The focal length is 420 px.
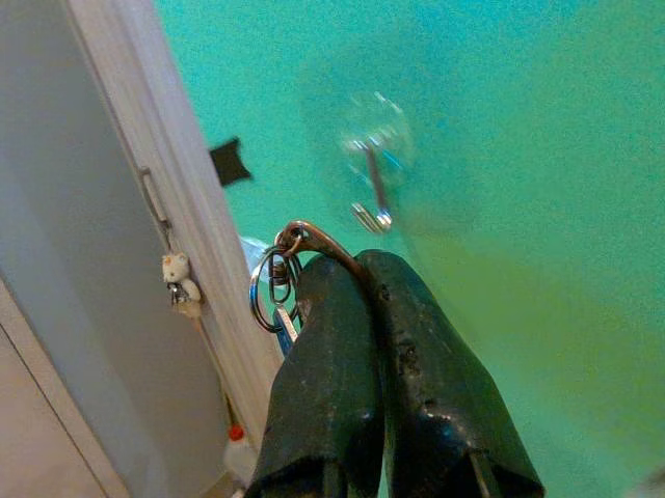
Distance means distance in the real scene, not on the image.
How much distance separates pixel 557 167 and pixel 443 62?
42mm

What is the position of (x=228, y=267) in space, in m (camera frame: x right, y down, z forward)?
(-0.118, 0.024, 0.470)

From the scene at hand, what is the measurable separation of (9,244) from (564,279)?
734 mm

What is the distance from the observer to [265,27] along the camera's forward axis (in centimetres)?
15.1

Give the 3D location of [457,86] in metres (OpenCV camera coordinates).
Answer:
(0.034, -0.044, 0.114)

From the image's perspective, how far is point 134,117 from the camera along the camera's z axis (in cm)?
51.6

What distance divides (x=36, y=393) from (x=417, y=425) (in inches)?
33.78

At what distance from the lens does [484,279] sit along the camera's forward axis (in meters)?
0.132

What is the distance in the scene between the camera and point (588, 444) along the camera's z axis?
0.439 feet

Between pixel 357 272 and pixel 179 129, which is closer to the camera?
pixel 357 272

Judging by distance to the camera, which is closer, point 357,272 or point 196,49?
point 357,272

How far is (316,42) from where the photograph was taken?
0.139 m

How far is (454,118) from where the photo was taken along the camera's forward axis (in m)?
0.118

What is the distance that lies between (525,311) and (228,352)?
0.513 metres

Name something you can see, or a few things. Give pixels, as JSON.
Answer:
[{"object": "key ring", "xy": [272, 291]}, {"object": "clear stick-on hook", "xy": [379, 190]}]

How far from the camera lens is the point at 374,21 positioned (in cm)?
12.2

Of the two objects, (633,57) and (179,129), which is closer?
(633,57)

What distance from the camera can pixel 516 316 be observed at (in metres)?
0.131
